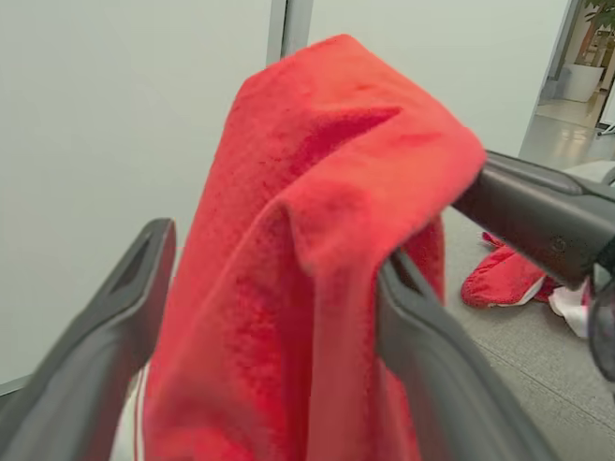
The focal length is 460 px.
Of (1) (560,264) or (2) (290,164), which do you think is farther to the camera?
(1) (560,264)

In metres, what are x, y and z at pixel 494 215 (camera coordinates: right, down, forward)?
(0.066, -0.006, 0.171)

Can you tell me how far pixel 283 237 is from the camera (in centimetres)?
11.3

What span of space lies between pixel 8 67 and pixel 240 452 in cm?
51.7

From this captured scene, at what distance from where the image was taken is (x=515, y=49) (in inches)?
46.75

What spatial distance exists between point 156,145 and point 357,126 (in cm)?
55.5

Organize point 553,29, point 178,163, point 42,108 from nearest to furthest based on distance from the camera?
1. point 42,108
2. point 178,163
3. point 553,29

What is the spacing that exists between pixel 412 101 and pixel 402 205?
44 mm

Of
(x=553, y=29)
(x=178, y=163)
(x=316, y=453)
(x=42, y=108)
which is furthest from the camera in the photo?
(x=553, y=29)

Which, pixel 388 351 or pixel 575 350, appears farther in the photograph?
pixel 575 350

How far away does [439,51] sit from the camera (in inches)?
38.73

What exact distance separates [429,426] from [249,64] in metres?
0.679

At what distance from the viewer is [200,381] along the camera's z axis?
12.5 centimetres

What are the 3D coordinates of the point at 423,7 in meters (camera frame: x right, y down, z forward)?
(0.225, -0.436, 0.893)

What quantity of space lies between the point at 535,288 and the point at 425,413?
450 millimetres

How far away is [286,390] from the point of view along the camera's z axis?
0.121 metres

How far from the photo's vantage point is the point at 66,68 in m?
0.503

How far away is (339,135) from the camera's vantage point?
0.433ft

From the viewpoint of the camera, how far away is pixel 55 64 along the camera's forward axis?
492mm

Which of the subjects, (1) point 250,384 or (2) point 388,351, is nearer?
(2) point 388,351

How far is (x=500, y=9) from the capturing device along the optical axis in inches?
42.23

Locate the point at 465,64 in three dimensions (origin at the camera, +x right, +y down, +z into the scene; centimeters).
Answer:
(35.9, -38.2, 106.8)

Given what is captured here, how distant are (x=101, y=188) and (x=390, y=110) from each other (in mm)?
559
